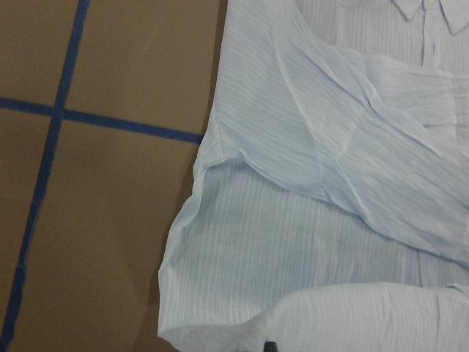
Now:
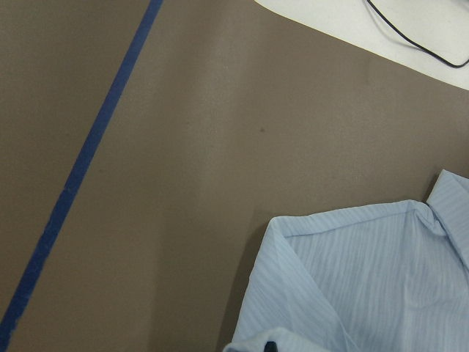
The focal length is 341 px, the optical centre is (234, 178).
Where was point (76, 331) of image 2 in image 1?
[85, 190]
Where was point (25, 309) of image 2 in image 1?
[49, 175]
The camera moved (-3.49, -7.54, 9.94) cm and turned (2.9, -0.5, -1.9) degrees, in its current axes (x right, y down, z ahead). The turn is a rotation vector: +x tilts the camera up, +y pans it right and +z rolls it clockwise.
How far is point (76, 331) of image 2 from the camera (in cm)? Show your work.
Same point in image 1: (85, 190)
Lens distortion: small
Corrected for the turn = (85, 190) rotated by (-2.9, 0.5, 1.9) degrees = (88, 202)
Shift in y = 202 - 331 = -129 px
Pixels from centre = 202 - 178 = 24 px
Depth = (focal length * move down - pixels from centre * move ahead) / shift = (341 * (-7.54) - 24 * 9.94) / (-129) = (-2571.14 - 238.56) / (-129) = -2809.7 / (-129) = 21.8 cm
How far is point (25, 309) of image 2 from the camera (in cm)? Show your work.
Same point in image 1: (49, 175)
Lens distortion: small
Corrected for the turn = (49, 175) rotated by (-2.9, 0.5, 1.9) degrees = (53, 186)
Shift in y = 186 - 309 = -123 px
Pixels from centre = 186 - 178 = 8 px
Depth = (focal length * move down - pixels from centre * move ahead) / shift = (341 * (-7.54) - 8 * 9.94) / (-123) = (-2571.14 - 79.52) / (-123) = -2650.66 / (-123) = 21.6 cm
